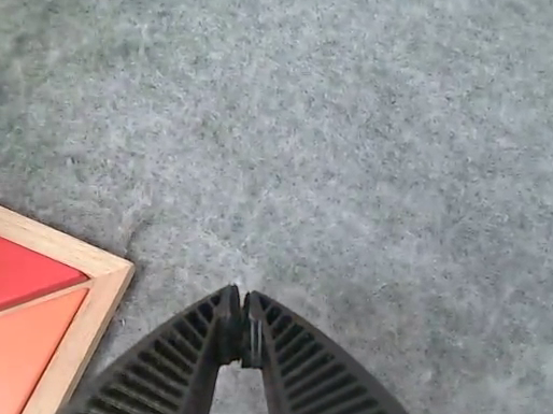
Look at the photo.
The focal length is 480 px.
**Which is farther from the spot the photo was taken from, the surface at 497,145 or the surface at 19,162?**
Between the surface at 497,145 and the surface at 19,162, the one lying at greater depth is the surface at 497,145.

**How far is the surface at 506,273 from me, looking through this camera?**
The distance between the camera and the surface at 506,273 comes out to 206 millimeters.

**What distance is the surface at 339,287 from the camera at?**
The camera is separated from the surface at 339,287 by 192 millimeters.

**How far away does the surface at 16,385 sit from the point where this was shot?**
The estimated depth of the surface at 16,385 from the camera is 160 millimeters.

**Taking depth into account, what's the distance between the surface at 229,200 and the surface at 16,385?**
A straight line from the surface at 229,200 to the surface at 16,385 would be 100 millimeters long.

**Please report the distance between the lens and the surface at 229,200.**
The surface at 229,200 lies at roughly 200 millimeters from the camera.

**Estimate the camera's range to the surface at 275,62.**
Along the camera's viewing axis, the surface at 275,62 is 229 millimeters out.

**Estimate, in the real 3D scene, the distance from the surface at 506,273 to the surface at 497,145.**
The vector from the surface at 506,273 to the surface at 497,145 has a length of 63 millimeters.

